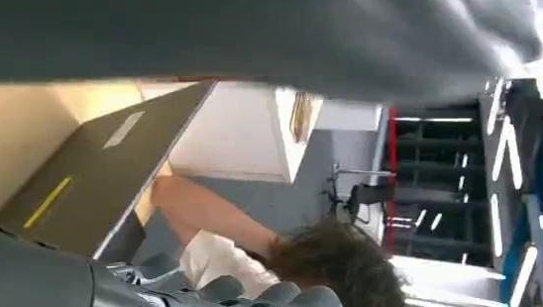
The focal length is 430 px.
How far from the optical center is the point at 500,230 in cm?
565.6

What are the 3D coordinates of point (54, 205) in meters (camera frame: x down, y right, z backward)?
(0.053, -0.222, -0.416)

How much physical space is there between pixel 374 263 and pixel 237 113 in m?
0.319

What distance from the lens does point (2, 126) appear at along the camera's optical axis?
487mm

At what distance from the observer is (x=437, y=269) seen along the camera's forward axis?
5.732 m

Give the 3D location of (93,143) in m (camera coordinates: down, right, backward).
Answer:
(-0.013, -0.223, -0.519)

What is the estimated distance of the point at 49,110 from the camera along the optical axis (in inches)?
21.84

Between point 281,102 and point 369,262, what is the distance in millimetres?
284

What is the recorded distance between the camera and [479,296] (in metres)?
5.634

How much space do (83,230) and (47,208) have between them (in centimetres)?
10.7

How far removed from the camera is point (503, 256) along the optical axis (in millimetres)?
5622

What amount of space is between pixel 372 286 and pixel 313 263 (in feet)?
0.288

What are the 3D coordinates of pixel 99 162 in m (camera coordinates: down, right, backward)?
(0.010, -0.188, -0.452)

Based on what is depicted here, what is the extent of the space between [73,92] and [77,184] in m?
0.221

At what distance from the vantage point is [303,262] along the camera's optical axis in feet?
2.142

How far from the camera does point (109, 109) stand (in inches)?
26.68

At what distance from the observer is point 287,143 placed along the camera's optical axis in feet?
2.464
